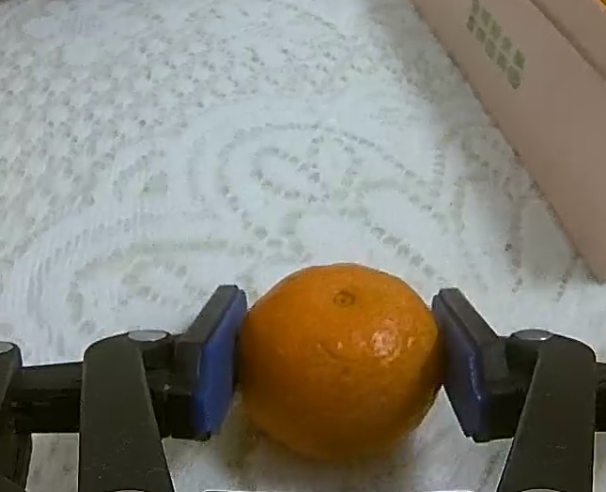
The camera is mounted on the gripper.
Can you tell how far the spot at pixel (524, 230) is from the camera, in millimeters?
Estimated at 215 millimeters.
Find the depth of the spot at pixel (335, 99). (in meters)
It's about 0.250 meters away.
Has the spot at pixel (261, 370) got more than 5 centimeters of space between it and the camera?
Yes
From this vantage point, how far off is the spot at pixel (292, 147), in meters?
Close to 0.226 meters.
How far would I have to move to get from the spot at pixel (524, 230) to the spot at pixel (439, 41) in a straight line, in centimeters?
The distance is about 11.5 centimeters.
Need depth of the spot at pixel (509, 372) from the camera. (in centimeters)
I'd estimate 10.8 centimeters.
